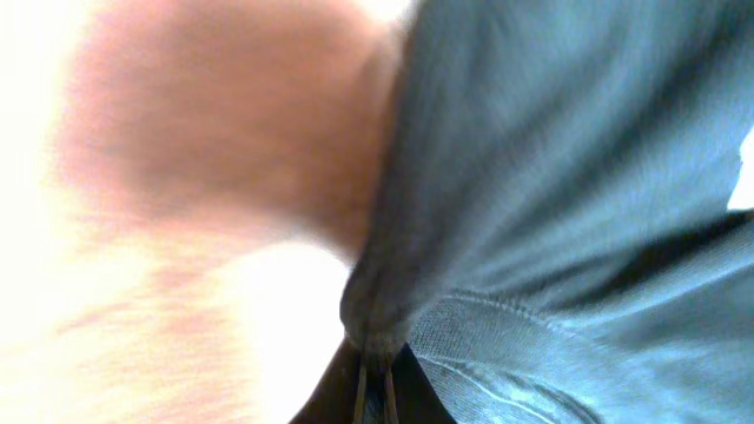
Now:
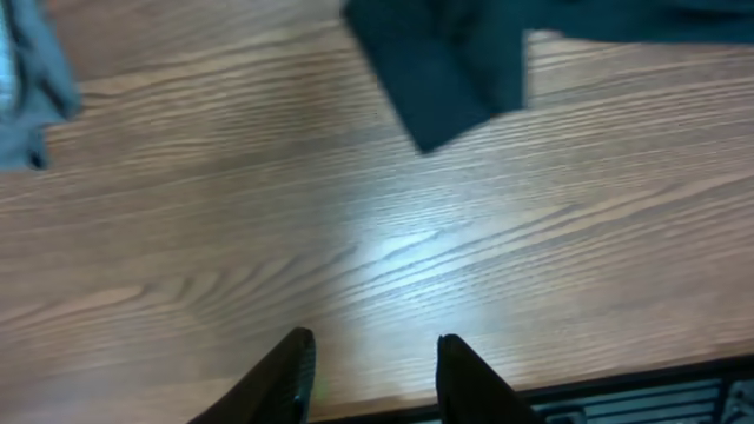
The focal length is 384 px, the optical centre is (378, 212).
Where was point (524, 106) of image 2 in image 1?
out of view
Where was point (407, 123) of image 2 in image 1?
out of view
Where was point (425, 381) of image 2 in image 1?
out of view
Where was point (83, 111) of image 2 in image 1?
out of view
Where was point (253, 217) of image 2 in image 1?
out of view
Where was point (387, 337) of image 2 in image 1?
out of view
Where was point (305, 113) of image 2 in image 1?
out of view
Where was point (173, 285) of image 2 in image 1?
out of view
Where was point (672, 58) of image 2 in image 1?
out of view
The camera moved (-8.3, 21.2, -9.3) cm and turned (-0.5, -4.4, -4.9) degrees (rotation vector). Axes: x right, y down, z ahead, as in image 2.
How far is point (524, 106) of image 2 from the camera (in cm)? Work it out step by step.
In image 1: out of view, so can't triangulate
Depth by eye ≈ 26.4 cm
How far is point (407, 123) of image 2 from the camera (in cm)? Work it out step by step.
In image 1: out of view, so can't triangulate
Depth by eye ≈ 26.8 cm
